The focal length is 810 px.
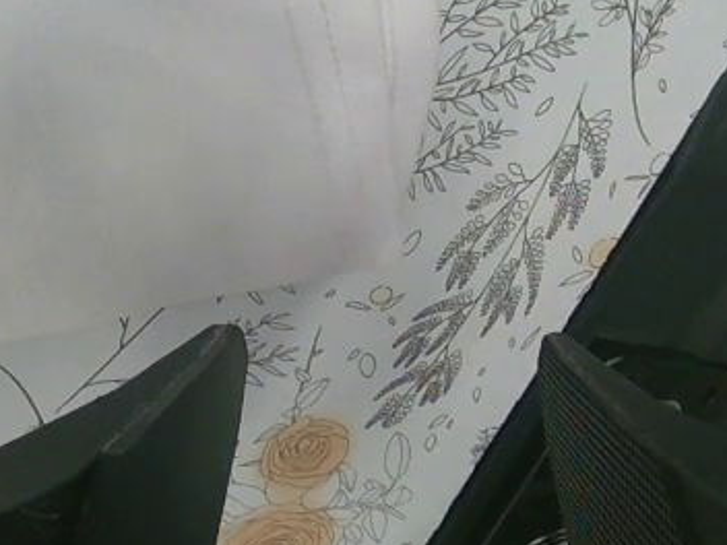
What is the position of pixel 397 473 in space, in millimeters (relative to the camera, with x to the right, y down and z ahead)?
(11, 63, 255)

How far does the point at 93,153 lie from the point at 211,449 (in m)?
0.073

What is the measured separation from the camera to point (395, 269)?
8.23 inches

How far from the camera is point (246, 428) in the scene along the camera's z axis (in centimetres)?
22.4

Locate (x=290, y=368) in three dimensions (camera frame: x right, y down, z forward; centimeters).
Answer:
(-1.9, 2.5, 21.7)

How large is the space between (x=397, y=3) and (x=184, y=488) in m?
0.108

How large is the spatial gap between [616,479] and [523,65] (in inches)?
4.61

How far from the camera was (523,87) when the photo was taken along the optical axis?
0.190 meters

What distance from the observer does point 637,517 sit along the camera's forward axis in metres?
0.087

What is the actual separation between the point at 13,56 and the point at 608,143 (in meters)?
0.141

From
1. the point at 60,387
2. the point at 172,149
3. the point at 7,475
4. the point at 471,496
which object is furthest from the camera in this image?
the point at 471,496

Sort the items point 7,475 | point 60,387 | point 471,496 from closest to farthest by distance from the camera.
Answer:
point 7,475 → point 60,387 → point 471,496

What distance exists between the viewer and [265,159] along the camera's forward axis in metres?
0.180

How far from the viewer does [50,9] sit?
0.492ft

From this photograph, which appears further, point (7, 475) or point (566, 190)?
point (566, 190)

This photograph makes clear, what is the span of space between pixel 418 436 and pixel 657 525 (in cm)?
16.9

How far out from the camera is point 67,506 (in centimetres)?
7.4

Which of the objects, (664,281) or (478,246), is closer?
(478,246)

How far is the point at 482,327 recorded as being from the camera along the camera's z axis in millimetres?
230

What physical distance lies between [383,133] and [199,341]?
0.073 metres

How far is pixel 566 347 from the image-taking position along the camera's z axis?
13.0cm

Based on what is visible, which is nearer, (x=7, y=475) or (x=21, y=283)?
(x=7, y=475)

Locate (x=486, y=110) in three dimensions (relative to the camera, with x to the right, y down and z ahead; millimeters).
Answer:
(29, -39, 191)
